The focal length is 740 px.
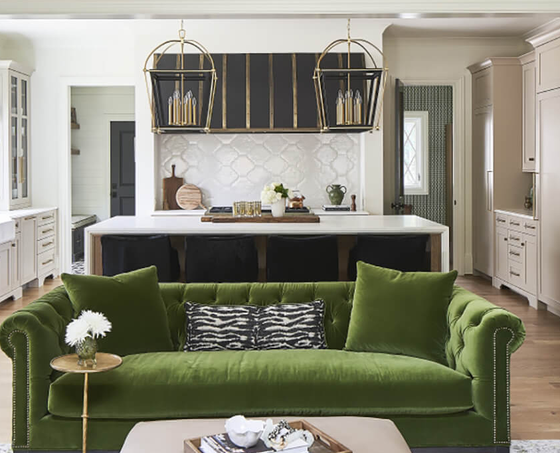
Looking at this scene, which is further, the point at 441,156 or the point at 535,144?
the point at 441,156

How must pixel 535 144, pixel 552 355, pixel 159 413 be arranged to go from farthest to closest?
pixel 535 144 > pixel 552 355 > pixel 159 413

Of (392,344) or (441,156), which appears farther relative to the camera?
(441,156)

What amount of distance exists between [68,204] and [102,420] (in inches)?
233

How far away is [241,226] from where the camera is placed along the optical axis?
516cm

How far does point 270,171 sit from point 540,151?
2.75 metres

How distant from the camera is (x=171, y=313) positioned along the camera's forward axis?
12.3 feet

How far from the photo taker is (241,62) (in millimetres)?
7438

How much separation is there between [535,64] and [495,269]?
2193mm

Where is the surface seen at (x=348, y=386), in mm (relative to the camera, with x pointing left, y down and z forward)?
(-278, 652, 3043)

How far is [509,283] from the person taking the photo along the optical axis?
24.6ft

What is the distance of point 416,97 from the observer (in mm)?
8822

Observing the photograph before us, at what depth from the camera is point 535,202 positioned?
6.74 m

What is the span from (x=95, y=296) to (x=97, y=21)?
15.6 feet

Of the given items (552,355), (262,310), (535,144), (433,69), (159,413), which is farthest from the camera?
(433,69)

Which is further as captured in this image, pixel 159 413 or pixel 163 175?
pixel 163 175

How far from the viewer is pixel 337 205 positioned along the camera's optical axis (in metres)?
7.74

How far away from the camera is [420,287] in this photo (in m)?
3.50

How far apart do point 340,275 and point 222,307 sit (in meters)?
1.64

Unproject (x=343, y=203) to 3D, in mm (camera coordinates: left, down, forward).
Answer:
(-681, -245, 7965)

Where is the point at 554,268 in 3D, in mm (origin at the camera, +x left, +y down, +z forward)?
(-2331, 358, 6391)

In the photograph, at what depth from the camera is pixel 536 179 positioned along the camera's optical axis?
6.82 meters

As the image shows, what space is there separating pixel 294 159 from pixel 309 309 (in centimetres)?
444
